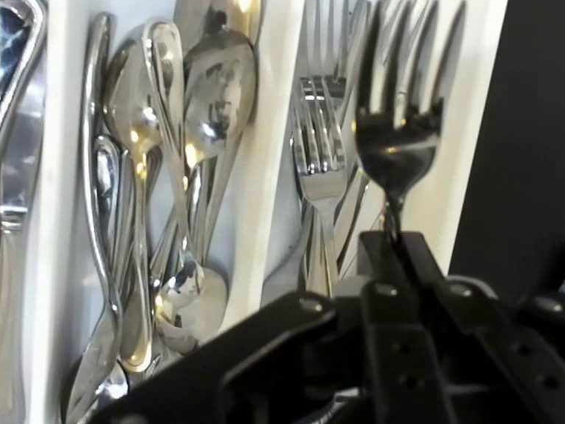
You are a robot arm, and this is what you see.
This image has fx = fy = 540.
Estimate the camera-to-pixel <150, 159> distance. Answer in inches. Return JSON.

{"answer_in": 10.3}

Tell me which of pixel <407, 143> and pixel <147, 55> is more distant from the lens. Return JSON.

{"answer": "pixel <147, 55>"}

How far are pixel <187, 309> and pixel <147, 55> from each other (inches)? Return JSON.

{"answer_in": 5.0}

